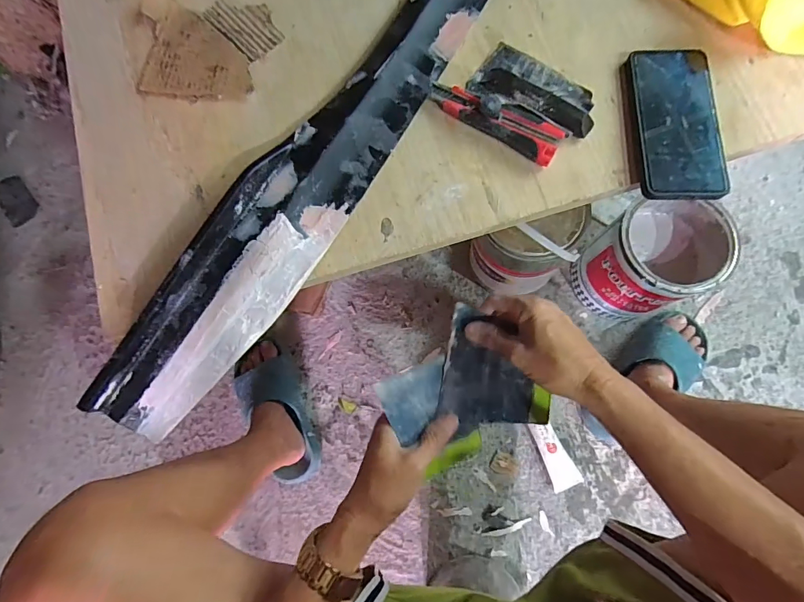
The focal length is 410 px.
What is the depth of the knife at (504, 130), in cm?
40.9
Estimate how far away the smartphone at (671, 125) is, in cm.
40.7
